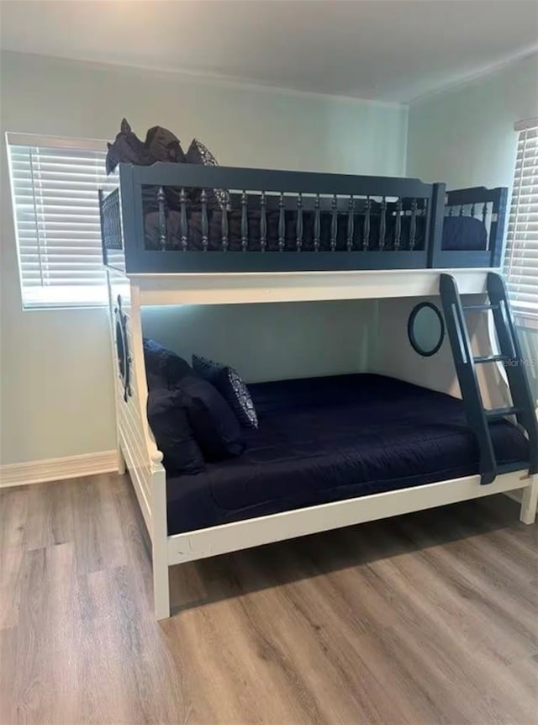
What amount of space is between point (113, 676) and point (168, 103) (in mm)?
2908

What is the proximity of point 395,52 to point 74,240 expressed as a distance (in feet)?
6.82

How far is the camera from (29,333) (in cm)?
293

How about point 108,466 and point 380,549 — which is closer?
point 380,549

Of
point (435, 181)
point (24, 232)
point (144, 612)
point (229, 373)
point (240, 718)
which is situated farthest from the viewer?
point (435, 181)

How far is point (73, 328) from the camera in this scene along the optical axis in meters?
3.01

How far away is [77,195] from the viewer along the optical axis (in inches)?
115

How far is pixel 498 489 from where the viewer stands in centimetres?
250

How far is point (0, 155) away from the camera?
270cm

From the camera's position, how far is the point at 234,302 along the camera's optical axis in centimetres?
209

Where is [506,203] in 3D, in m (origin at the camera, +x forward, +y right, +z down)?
(2.60, 1.25, -0.83)

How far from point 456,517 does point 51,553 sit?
2.10m

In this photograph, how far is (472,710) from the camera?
1.56 metres

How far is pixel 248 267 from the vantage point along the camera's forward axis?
2068 mm

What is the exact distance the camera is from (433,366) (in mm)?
3277

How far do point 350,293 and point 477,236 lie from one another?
0.88 m

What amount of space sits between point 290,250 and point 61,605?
5.79ft

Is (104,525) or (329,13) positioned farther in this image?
(104,525)

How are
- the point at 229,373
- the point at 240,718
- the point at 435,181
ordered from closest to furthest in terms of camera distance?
the point at 240,718
the point at 229,373
the point at 435,181

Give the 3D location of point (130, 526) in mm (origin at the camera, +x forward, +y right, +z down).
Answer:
(2578, -720, 855)

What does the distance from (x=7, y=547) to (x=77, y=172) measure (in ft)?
6.80

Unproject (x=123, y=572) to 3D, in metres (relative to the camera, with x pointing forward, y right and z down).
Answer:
(2.22, -0.65, 0.94)

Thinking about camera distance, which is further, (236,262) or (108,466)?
(108,466)
